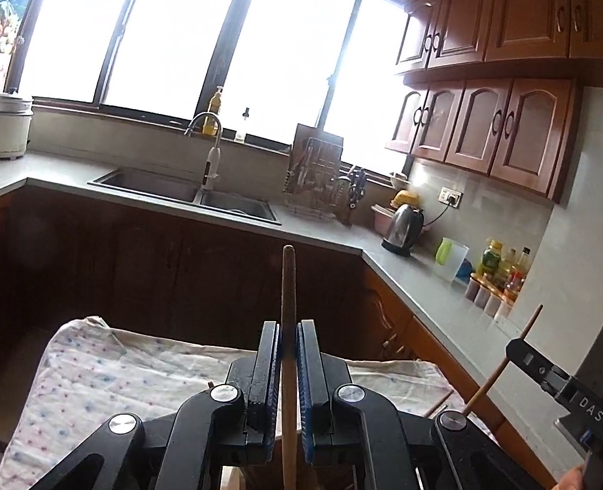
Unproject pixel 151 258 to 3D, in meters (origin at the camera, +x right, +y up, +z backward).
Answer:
(-0.576, -0.052, -1.187)

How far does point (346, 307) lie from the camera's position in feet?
4.55

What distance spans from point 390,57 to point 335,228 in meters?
1.12

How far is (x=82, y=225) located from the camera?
1069mm

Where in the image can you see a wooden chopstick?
(289, 301)

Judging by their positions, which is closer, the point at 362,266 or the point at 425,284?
the point at 425,284

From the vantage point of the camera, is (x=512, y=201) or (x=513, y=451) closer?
(x=513, y=451)

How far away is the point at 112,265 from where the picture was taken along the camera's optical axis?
1.16 meters

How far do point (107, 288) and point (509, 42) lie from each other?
1.82m

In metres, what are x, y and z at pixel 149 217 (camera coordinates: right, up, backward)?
(-0.557, 0.103, -1.127)

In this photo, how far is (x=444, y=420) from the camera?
67 millimetres

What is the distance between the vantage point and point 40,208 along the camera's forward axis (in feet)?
3.27

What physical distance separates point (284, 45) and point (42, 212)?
155.4 cm

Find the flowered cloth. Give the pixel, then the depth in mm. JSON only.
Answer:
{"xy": [122, 377], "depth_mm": 427}

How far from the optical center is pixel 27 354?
98.2cm

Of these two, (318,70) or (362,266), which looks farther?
(318,70)

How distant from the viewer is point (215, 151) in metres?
1.51

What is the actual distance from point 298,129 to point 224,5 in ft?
2.98

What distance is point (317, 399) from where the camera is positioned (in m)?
0.08
